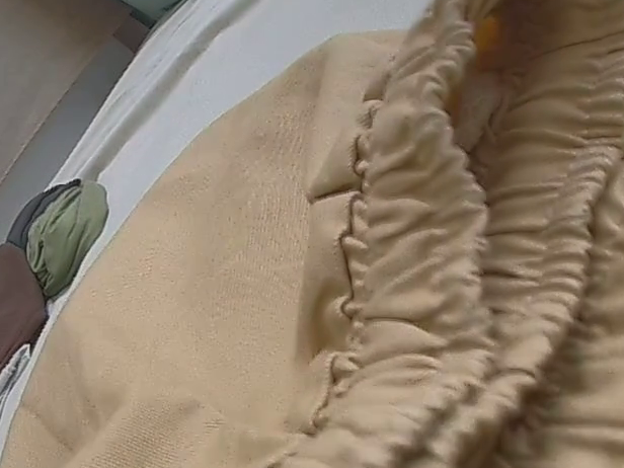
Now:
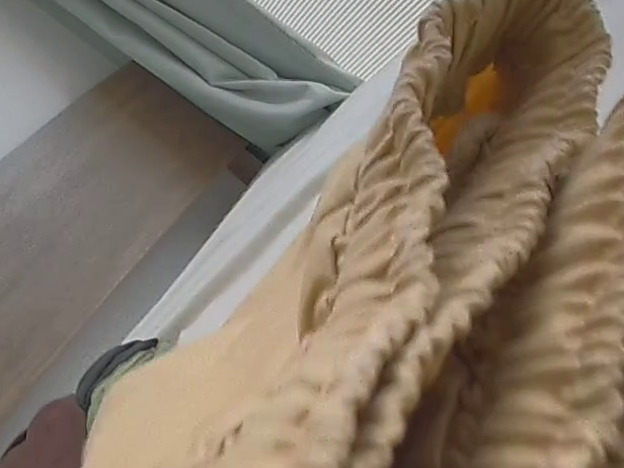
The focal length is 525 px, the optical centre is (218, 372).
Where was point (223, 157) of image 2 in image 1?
[109, 25]
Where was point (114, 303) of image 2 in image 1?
[20, 172]
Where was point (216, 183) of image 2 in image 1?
[104, 50]
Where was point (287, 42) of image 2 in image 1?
out of view
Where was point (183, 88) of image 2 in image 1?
out of view
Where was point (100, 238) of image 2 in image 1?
out of view
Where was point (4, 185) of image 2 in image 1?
out of view
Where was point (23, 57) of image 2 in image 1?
out of view
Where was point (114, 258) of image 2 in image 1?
[13, 131]
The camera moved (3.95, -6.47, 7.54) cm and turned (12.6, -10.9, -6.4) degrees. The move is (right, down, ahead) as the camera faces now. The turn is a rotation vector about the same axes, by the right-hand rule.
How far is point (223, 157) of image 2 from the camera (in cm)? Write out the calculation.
Match in image 1: (109, 25)
Lens distortion: too large to triangulate
Depth by eye ~ 129.3 cm
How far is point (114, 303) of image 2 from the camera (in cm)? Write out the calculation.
Match in image 1: (20, 172)
Lens distortion: too large to triangulate
Depth by eye ~ 110.8 cm
